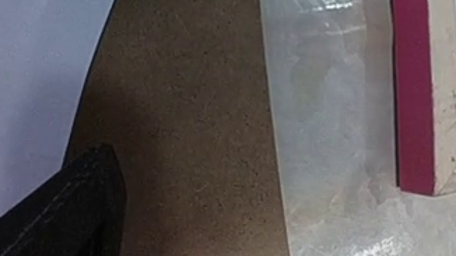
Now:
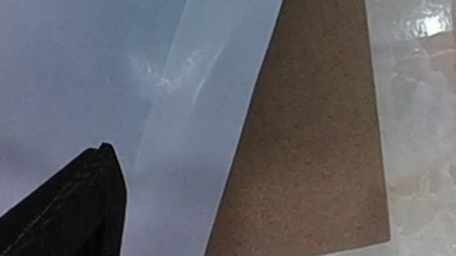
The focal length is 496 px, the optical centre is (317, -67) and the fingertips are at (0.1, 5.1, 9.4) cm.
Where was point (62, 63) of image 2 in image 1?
out of view
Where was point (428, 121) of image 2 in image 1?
[342, 122]
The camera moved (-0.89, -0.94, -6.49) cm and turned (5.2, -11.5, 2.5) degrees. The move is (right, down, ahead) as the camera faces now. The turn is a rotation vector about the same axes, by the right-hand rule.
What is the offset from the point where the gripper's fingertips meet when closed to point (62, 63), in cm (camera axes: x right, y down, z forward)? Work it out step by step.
Same point in image 1: out of view, so can't triangulate
Estimated depth ≈ 16.8 cm
Right of the camera ≈ -9.8 cm
Down from the camera ≈ 5.0 cm
From the fingertips = (right, down, depth) - fingertips = (-9.8, 5.0, 16.8) - (0.1, 5.1, 9.4) = (-9.9, -0.1, 7.4) cm
Is that point where the fingertips would close? no
